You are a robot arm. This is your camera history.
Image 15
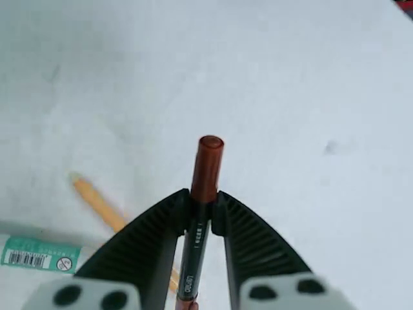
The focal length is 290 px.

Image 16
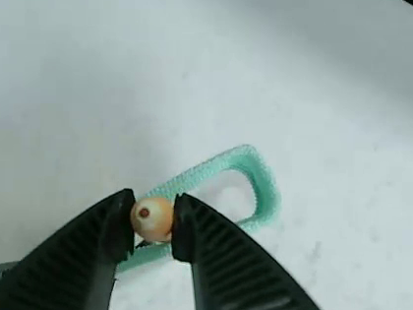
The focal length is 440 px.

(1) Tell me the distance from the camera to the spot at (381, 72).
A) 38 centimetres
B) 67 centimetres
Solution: A
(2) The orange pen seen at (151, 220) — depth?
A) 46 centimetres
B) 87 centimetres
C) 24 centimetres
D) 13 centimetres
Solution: D
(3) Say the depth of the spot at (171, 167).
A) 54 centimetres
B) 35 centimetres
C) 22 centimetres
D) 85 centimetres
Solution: B
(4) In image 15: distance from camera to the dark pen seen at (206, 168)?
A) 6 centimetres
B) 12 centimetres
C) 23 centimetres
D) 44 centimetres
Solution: B
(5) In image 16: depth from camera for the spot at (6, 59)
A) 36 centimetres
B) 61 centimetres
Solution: A
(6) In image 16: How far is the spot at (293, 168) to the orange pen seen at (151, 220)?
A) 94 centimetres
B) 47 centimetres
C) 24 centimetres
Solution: C
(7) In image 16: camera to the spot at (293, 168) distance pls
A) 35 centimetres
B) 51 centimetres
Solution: A
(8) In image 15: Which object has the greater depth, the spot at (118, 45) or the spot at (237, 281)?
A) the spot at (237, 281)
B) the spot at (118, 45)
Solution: B
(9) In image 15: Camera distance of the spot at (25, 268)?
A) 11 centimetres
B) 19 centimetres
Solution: B
